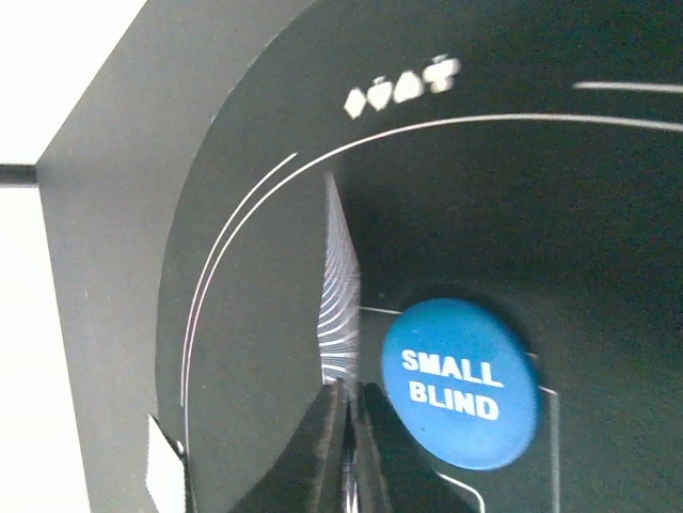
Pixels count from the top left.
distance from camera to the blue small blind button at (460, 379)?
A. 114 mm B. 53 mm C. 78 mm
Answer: A
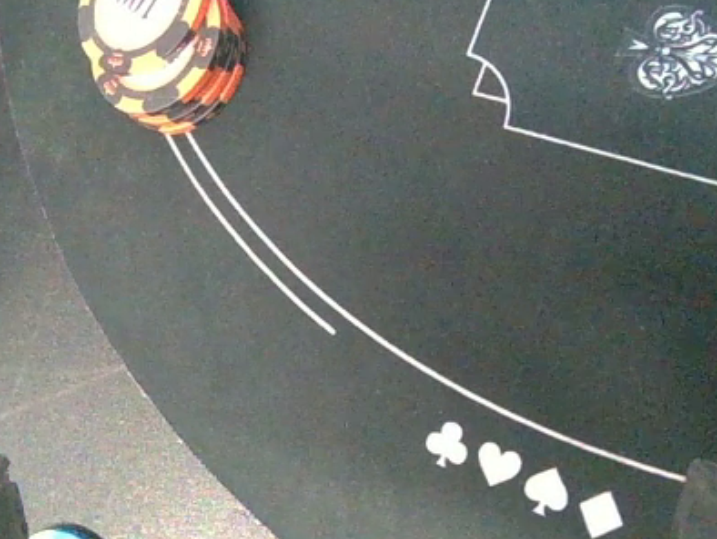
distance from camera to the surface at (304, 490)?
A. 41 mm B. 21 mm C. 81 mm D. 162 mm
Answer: D
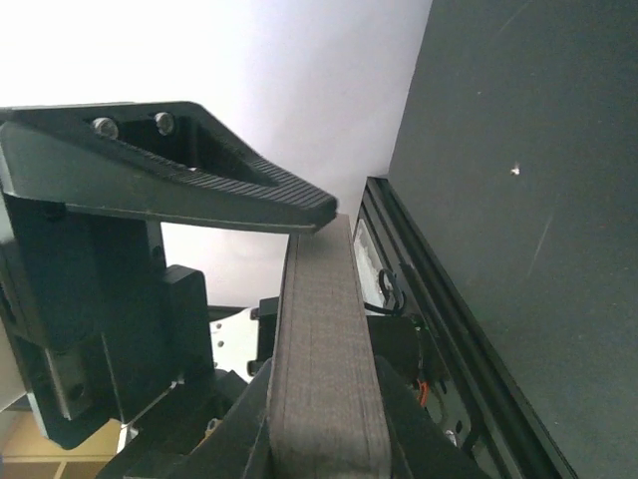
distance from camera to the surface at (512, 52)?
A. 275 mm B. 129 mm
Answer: A
